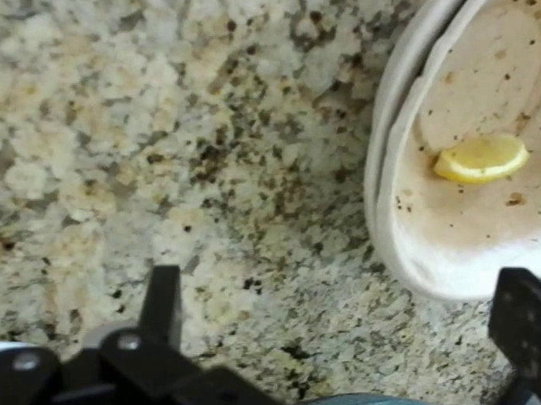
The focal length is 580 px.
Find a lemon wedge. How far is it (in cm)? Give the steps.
Position in the image: (484, 159)
Edges: (434, 171), (526, 148)
Apparent size = sqrt((526 - 434)**2 + (171 - 148)**2) = 95 px
Real size ~ 5.6 cm
Distance from the camera = focal length * real size / apparent size = 580 * 5.6 / 95 = 34.2 cm
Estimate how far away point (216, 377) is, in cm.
9.6
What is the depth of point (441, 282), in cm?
30.4
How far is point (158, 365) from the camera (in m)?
0.108
